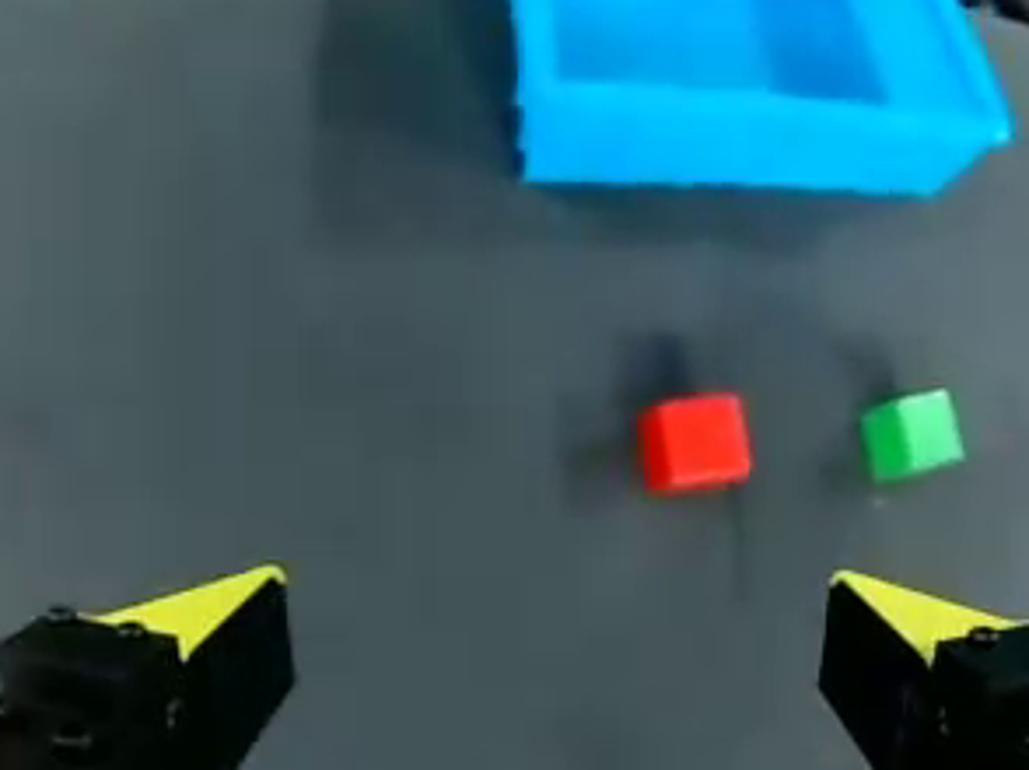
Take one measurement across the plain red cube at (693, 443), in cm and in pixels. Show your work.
Actual size ≈ 3.3 cm
Opposite edges: (687, 396), (700, 486)
Apparent size = sqrt((700 - 687)^2 + (486 - 396)^2) = 91 px
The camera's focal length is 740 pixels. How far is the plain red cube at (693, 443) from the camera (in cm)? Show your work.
Depth = focal length * actual size / apparent size = 740 * 3.3 / 91 = 26.8 cm
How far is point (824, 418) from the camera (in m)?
0.300
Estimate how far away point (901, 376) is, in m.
0.315
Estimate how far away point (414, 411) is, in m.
0.270
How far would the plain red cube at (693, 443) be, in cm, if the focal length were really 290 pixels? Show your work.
Depth = focal length * actual size / apparent size = 290 * 3.3 / 91 = 10.5 cm
